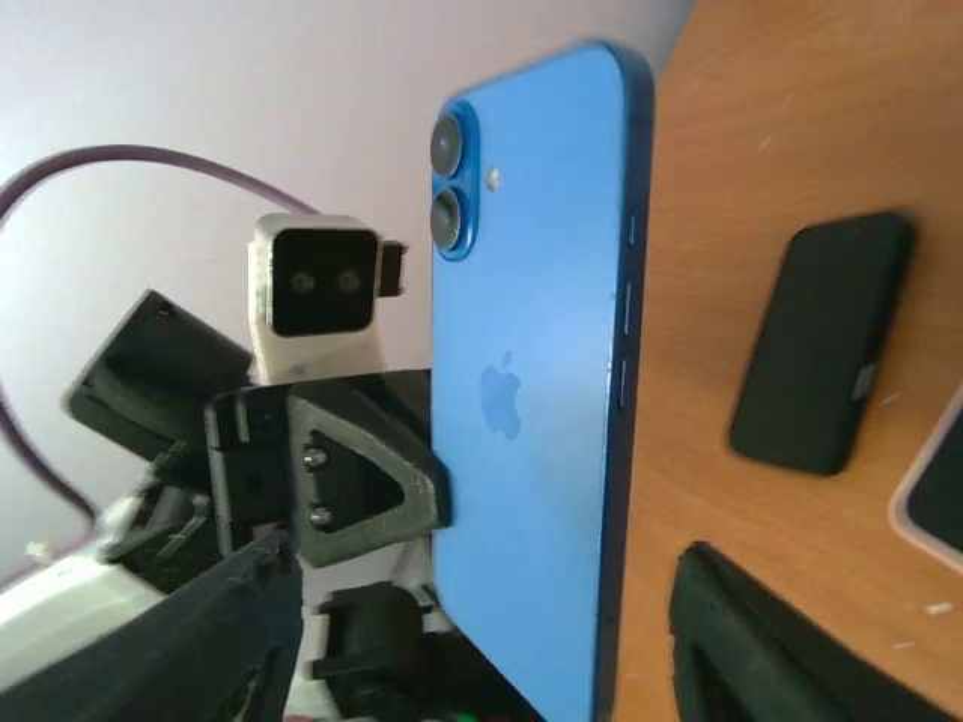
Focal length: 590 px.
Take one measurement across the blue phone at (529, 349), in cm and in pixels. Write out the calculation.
True span ≈ 14.2 cm
Endpoints: (510, 682), (546, 60)
Span in pixels = √((546 - 510)² + (682 - 60)²) = 623 px
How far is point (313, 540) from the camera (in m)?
0.205
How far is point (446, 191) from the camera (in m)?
0.143
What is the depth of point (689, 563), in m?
0.088
